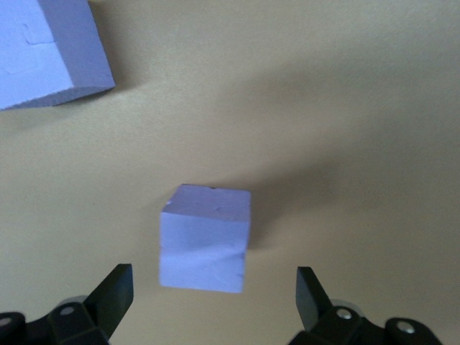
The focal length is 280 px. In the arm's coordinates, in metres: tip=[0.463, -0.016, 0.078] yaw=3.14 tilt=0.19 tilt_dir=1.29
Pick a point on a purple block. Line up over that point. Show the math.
Purple block: pixel (205, 221)
Where the gripper would land: (219, 254)
Gap right in the picture ≈ -0.009 m
Gap up in the picture ≈ 0.025 m
Picture right, in the arm's axes = (cos(yaw), sin(yaw)) = (cos(3.14), sin(3.14)) = (-1.000, 0.002)
Picture up, in the arm's axes = (-sin(yaw), cos(yaw)) = (-0.002, -1.000)
Move = gap right × picture right + gap up × picture up = -0.009 × (-1.000, 0.002) + 0.025 × (-0.002, -1.000) = (0.009, -0.025) m
Target = tip + move = (0.463, -0.016) + (0.009, -0.025) = (0.472, -0.041) m
Distance to move = √(0.009² + (-0.025)²) = 0.027 m
Lined up to begin with (within 0.02 m)? 0.027 ≥ 0.02, so no
